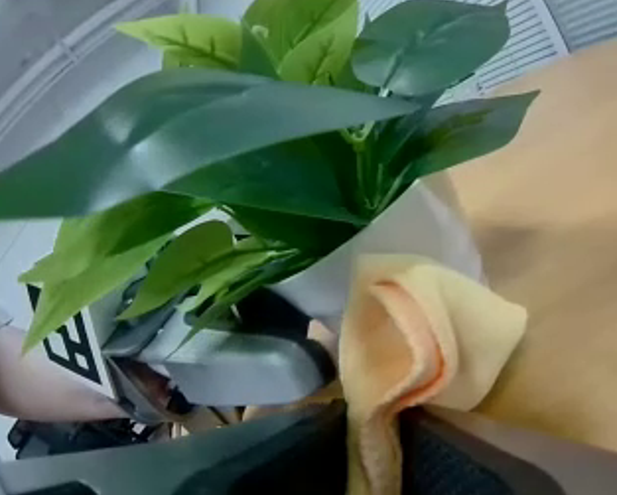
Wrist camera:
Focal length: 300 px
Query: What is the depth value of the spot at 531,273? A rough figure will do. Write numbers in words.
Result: fifteen centimetres
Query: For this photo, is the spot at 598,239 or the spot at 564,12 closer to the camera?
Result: the spot at 598,239
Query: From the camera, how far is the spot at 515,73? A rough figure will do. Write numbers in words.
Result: sixty-eight centimetres
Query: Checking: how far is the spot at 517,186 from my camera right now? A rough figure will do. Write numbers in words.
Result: twenty-three centimetres
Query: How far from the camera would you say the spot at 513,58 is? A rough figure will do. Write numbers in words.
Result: sixty-five centimetres
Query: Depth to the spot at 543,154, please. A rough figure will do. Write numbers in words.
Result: twenty-four centimetres
